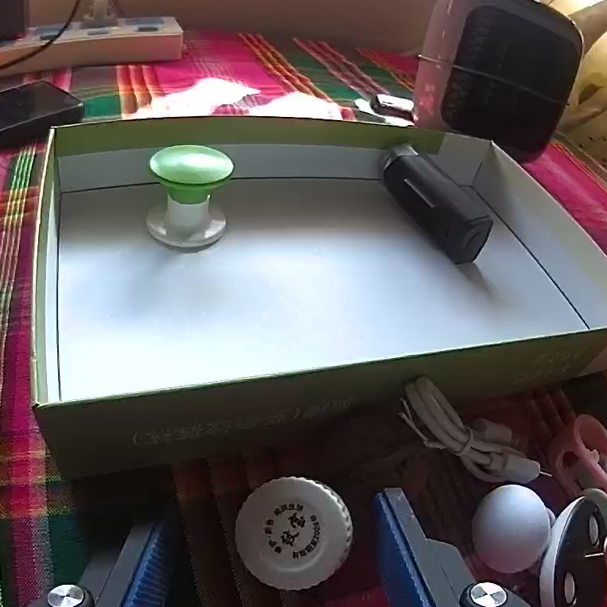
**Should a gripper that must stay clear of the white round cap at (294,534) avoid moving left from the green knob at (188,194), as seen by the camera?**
no

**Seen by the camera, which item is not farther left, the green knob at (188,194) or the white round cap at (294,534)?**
the white round cap

